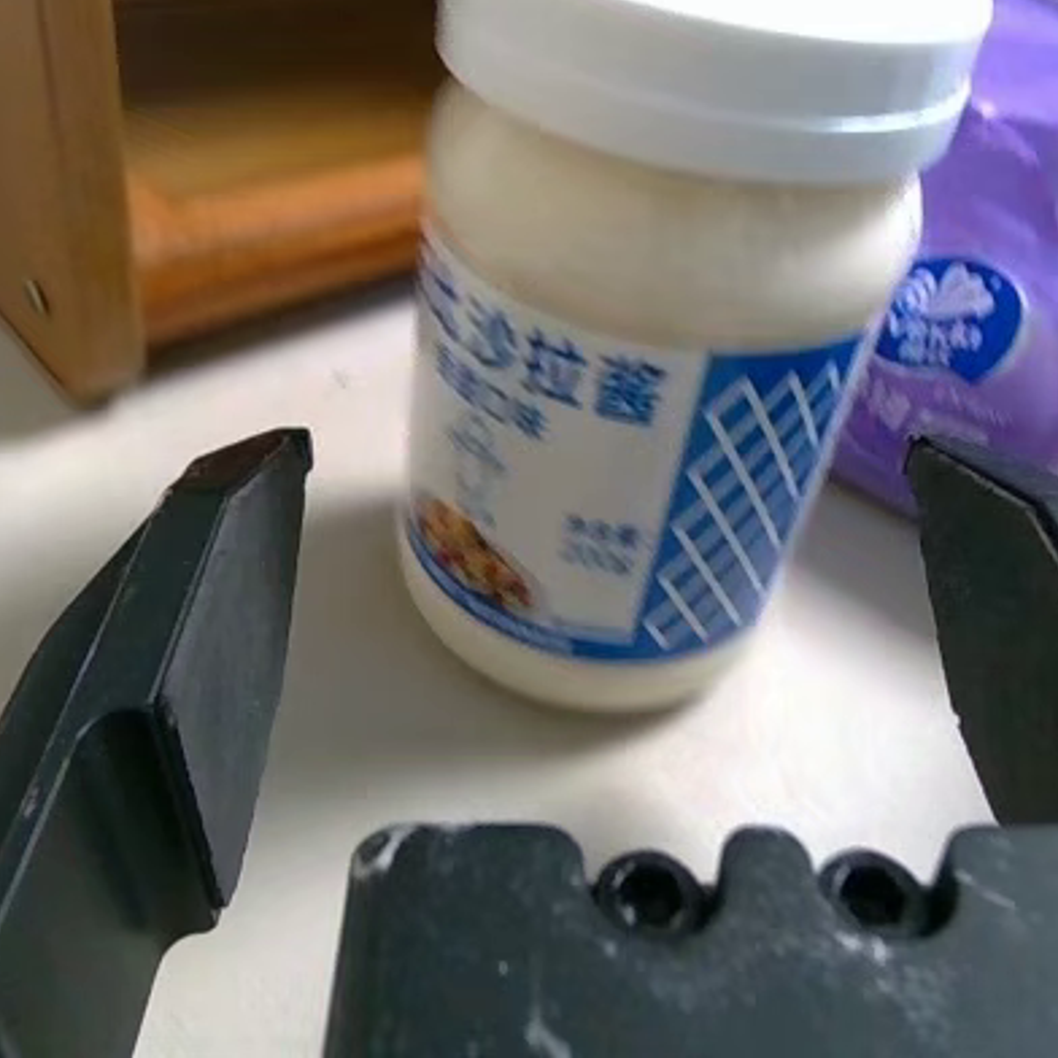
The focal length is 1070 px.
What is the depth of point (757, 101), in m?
0.101
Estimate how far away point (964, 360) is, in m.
0.176
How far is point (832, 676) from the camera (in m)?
0.163
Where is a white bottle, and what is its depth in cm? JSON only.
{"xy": [705, 93], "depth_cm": 10.1}
